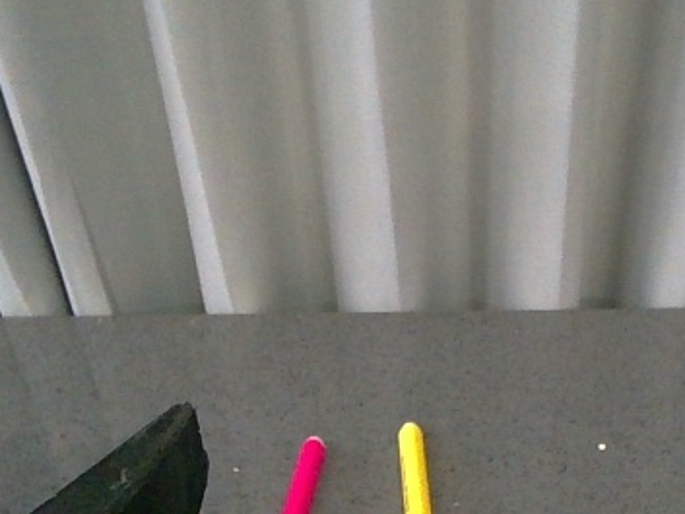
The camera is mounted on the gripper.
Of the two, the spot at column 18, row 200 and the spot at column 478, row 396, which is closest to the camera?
The spot at column 478, row 396
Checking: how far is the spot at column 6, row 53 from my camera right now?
22.6 inches
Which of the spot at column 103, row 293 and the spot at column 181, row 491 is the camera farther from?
The spot at column 103, row 293
